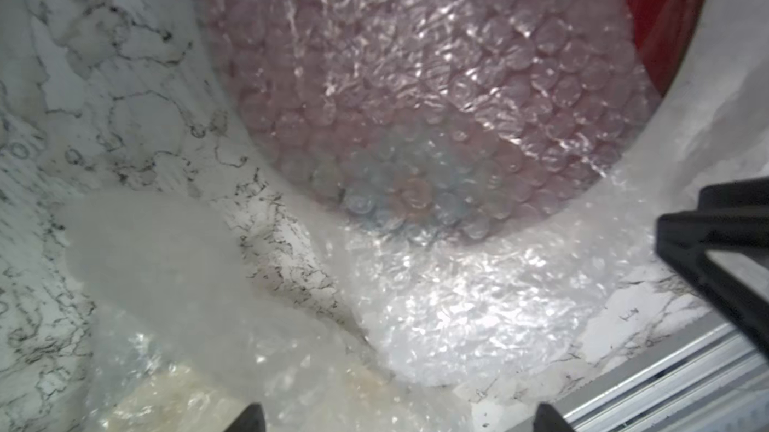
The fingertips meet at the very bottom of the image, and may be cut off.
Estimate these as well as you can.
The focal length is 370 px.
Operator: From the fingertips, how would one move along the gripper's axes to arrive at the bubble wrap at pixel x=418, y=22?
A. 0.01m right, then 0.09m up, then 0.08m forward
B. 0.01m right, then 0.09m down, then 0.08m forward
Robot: A. 0.01m right, then 0.09m up, then 0.08m forward
